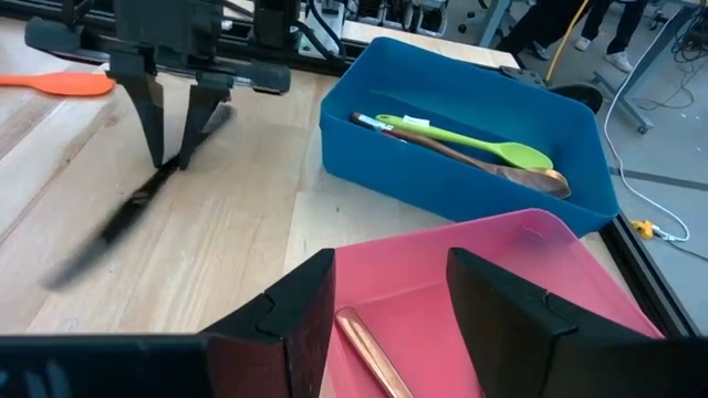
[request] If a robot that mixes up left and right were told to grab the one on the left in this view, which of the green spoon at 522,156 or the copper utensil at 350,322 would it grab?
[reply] The green spoon.
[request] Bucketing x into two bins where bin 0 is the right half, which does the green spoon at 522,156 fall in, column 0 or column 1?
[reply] Column 0.
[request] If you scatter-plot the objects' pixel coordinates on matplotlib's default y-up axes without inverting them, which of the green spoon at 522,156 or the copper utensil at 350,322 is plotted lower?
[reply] The green spoon.
